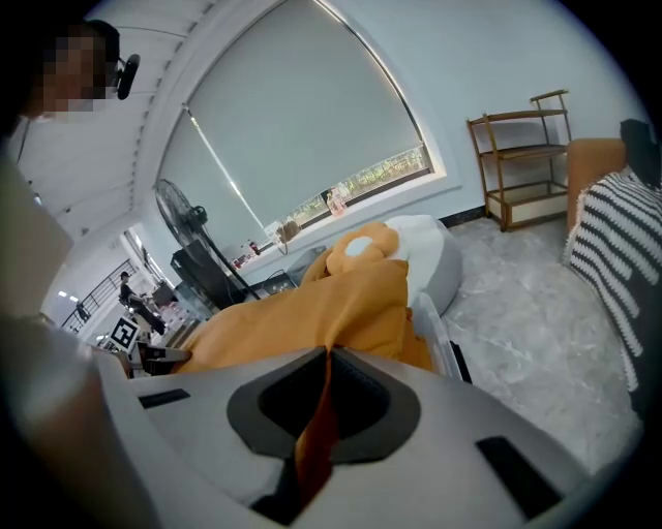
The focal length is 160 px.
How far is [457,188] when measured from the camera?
821mm

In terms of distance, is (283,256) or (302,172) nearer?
(302,172)

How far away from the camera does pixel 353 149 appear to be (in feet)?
3.405

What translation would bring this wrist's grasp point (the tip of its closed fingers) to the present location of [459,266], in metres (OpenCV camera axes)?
(0.552, -0.061, 0.445)

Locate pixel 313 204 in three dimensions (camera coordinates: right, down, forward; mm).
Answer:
(-163, -625, 1459)

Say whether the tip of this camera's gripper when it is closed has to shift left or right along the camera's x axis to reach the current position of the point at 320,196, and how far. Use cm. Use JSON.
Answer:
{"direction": "left", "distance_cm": 9.2}

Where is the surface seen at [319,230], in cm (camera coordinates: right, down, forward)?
(-9.7, -31.2, 129.3)

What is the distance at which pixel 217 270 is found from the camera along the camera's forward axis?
5.961 feet

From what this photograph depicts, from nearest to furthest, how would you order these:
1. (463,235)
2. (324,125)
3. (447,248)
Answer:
(447,248) → (463,235) → (324,125)

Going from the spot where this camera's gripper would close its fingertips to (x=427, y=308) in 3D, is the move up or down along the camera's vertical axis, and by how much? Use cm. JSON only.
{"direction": "down", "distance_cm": 4.6}

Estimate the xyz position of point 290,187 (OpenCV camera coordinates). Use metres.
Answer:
(-0.377, -0.750, 1.339)

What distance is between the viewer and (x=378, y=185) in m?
1.241

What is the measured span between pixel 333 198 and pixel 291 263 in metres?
0.784

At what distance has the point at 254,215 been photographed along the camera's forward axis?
5.272 feet

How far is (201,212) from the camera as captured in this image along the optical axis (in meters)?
0.990

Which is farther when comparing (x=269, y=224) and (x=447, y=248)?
(x=269, y=224)

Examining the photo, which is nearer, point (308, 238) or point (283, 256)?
point (308, 238)

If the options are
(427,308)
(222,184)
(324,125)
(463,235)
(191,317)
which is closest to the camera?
(427,308)

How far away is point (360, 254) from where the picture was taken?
1.806 ft

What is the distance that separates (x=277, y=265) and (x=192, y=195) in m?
1.645

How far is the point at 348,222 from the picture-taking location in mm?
1187

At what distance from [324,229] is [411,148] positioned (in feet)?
3.093

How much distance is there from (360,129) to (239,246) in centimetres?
193.9

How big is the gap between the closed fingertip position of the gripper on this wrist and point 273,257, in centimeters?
163.7

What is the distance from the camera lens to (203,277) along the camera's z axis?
1631 millimetres

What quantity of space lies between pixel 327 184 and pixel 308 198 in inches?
8.83

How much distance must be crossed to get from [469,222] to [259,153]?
185.0 centimetres
